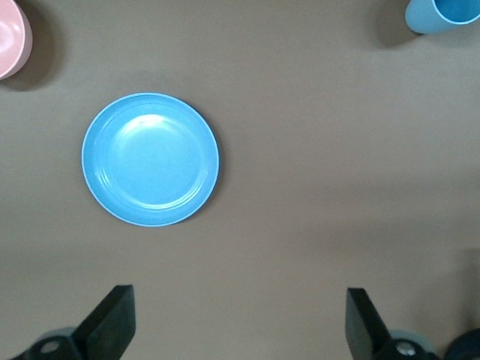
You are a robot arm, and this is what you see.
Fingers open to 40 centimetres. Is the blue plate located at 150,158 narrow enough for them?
Yes
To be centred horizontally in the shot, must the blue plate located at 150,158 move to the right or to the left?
right
